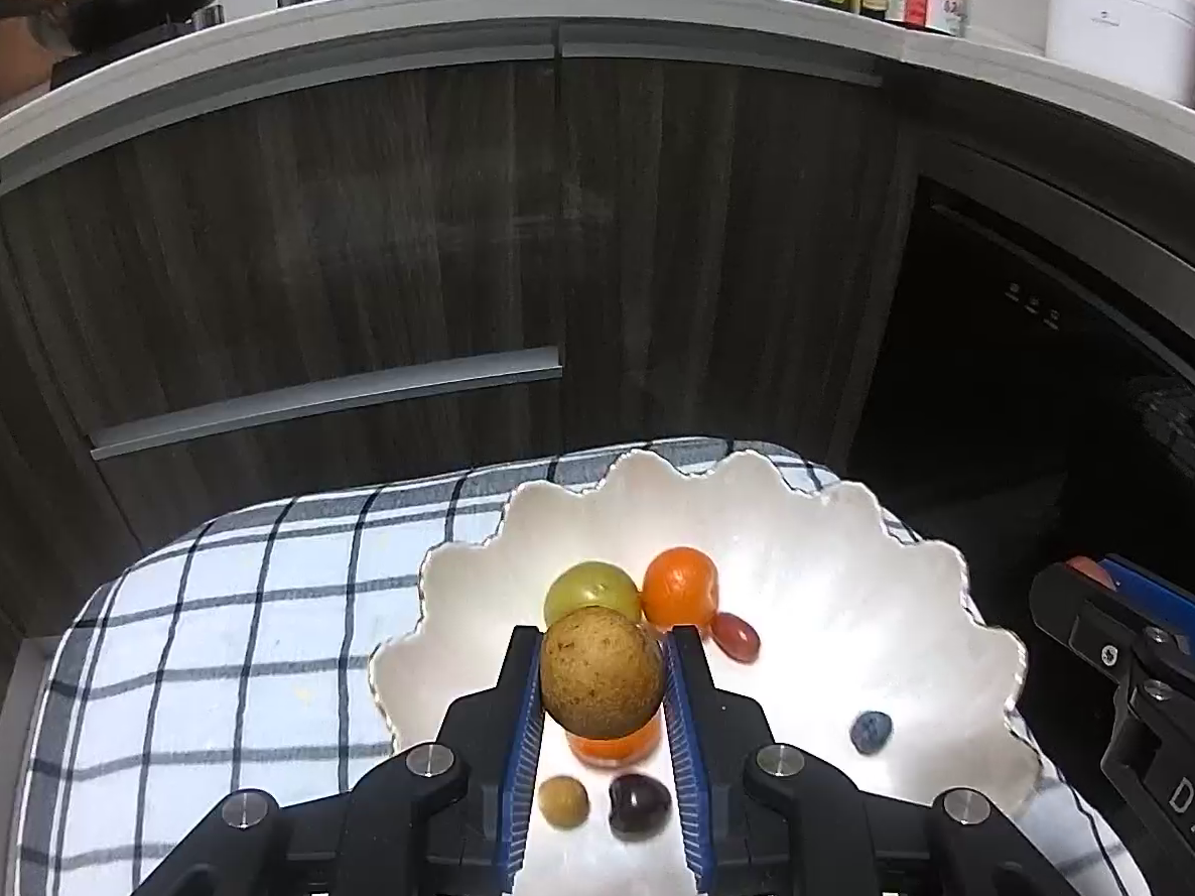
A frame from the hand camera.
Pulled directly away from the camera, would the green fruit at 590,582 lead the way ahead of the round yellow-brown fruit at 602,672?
yes
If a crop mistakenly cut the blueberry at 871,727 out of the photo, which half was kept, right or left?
left
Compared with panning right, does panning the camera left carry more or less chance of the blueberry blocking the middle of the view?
less
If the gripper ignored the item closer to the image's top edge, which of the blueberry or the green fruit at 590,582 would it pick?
the blueberry
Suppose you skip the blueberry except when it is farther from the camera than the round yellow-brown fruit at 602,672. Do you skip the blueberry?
no
